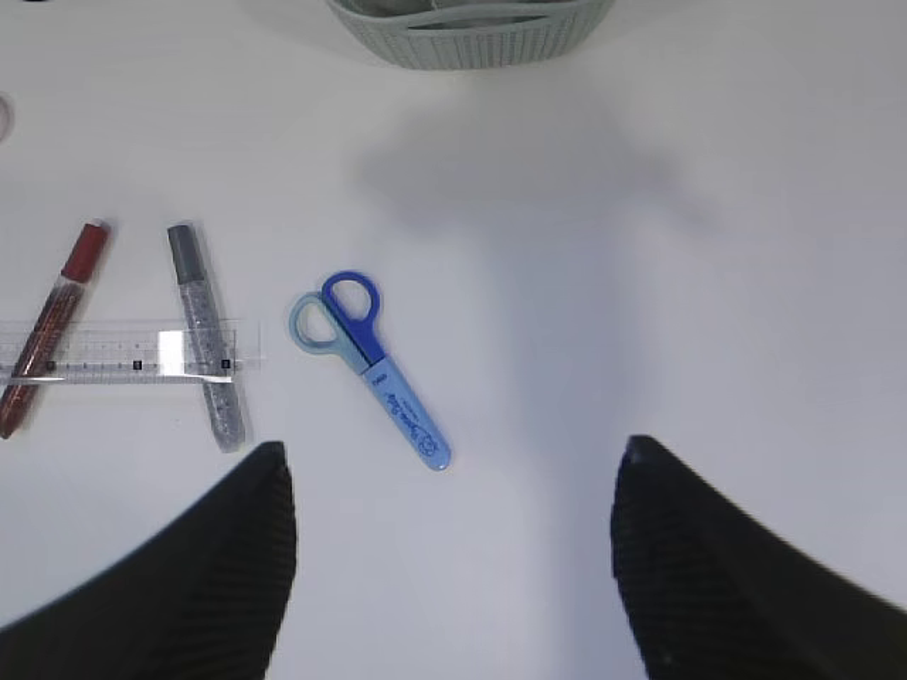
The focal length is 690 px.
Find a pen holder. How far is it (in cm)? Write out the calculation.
Pixel: (479, 34)
Edge pixels: (353, 34), (587, 34)
Size in pixels = 587 − 353 = 234 px
Actual size ≈ 11.8 cm
Depth = focal length × actual size / size in pixels = 690 × 11.8 / 234 = 34.8 cm
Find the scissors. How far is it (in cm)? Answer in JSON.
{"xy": [355, 343], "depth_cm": 38.8}
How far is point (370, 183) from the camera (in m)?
0.397
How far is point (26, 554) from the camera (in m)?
0.403
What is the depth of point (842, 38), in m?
0.377
